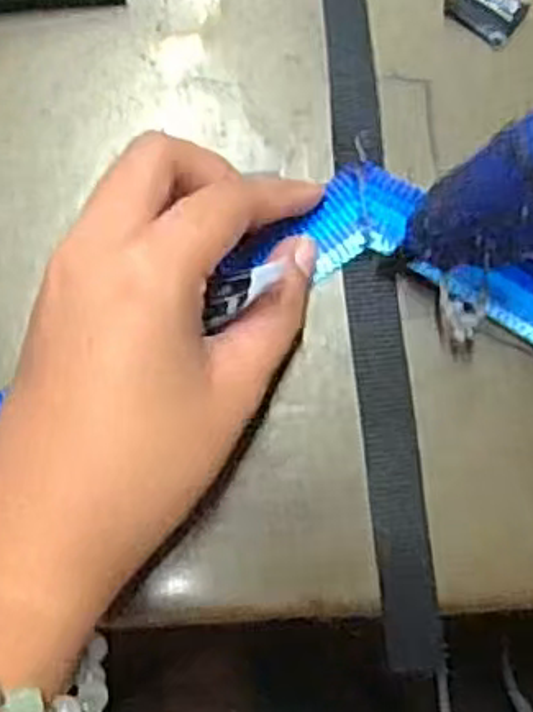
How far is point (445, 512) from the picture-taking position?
290mm

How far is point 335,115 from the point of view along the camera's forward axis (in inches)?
12.00

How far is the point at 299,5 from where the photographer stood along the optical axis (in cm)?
31.0

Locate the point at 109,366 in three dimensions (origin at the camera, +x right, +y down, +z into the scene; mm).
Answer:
(-39, 2, 234)

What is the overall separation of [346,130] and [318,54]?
2.8cm

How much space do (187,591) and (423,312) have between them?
0.111 meters

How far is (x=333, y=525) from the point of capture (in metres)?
0.290

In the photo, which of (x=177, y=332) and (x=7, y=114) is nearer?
(x=177, y=332)

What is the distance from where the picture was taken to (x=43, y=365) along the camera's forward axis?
241 millimetres

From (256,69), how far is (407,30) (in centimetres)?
5.3

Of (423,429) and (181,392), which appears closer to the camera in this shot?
(181,392)

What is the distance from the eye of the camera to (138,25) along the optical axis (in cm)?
30.8

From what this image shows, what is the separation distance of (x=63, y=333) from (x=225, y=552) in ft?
0.302

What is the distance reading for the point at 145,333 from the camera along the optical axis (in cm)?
23.4

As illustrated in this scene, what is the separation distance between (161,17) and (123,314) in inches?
5.01

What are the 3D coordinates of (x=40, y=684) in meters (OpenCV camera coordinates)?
(-0.055, 0.079, 0.238)

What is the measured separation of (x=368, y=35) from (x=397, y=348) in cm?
10.6

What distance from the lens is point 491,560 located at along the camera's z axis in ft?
0.948

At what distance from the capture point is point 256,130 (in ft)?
0.997

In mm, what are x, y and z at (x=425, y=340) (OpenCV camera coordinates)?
(49, -5, 297)
